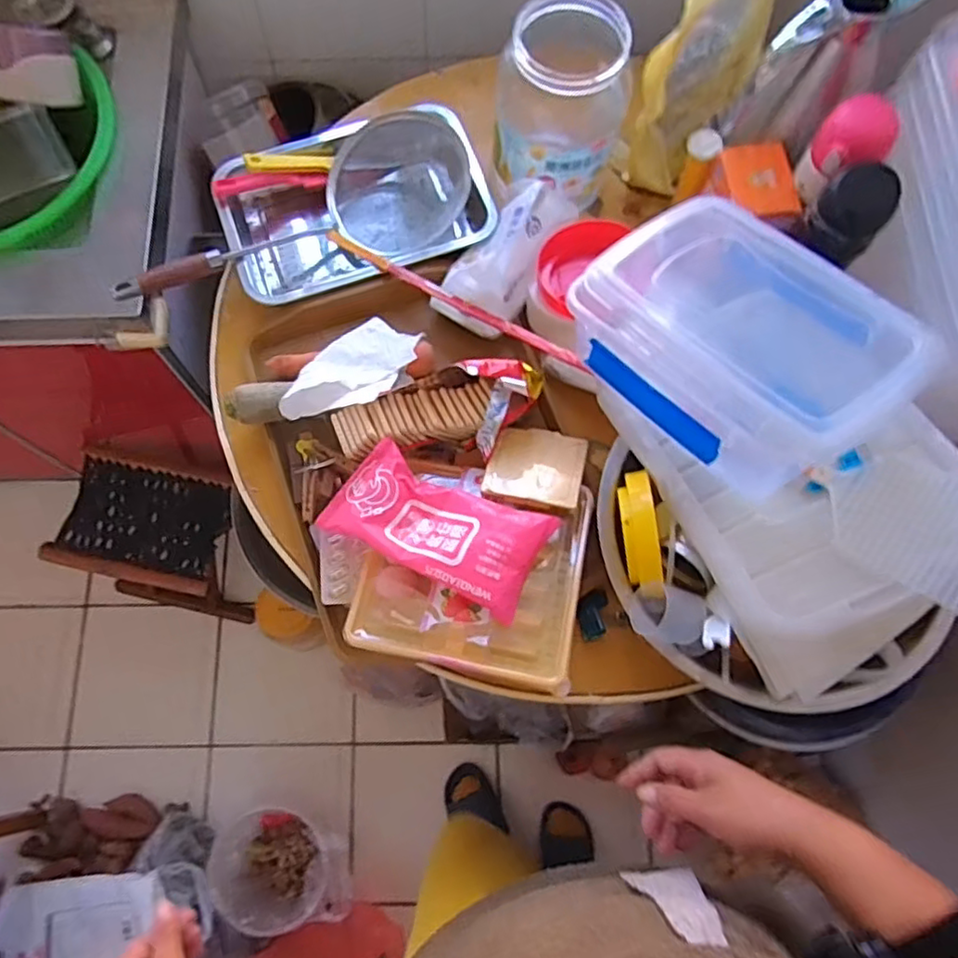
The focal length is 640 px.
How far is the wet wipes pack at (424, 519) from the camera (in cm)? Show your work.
Edge pixels: (348, 477), (531, 572)
True size ≈ 19.5 cm
Size in the image = √((531 − 348)² + (572 − 477)²) = 206 px
Depth = focal length × true size / size in the image = 640 × 19.5 / 206 = 60.6 cm
